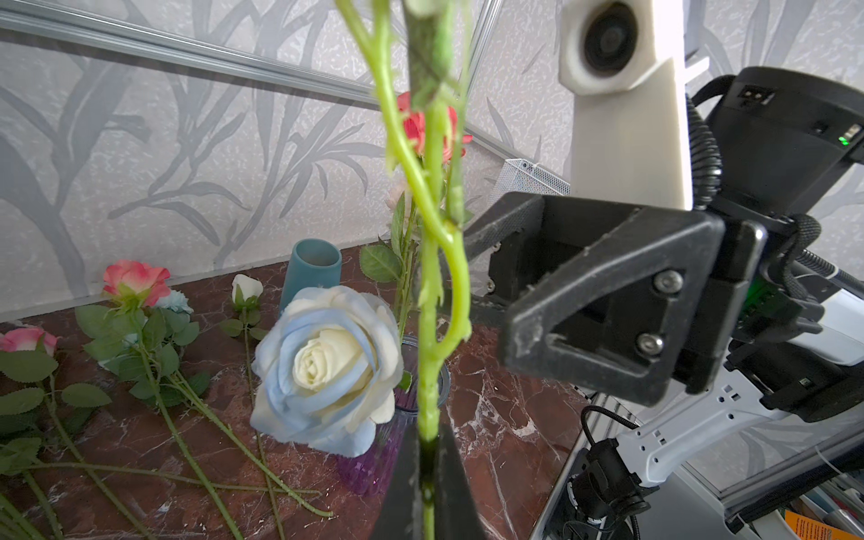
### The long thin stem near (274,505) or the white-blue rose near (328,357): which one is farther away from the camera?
The long thin stem, by depth.

